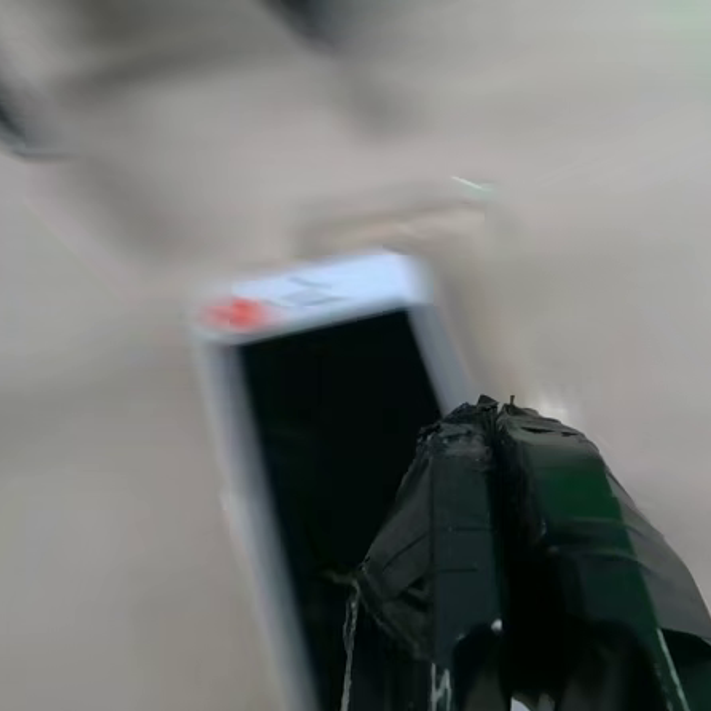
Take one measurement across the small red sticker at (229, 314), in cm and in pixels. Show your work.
Physical span ≈ 1.5 cm
Edge pixels: (206, 314), (267, 314)
Span in pixels = 267 - 206 = 61 px
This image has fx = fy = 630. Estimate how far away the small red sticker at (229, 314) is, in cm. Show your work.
Depth = focal length × physical span / span in pixels = 630 × 1.5 / 61 = 15.5 cm
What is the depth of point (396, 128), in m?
0.18
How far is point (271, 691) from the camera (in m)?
0.12
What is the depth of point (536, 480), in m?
0.07
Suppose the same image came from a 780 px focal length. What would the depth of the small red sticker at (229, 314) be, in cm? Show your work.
Depth = focal length × physical span / span in pixels = 780 × 1.5 / 61 = 19.2 cm
